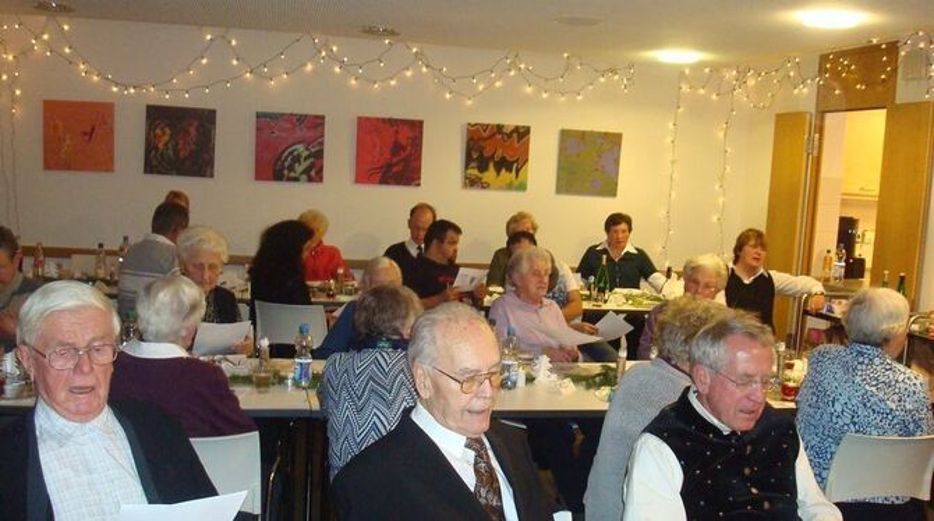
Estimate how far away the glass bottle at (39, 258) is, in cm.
736.3
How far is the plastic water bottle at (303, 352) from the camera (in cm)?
420.3
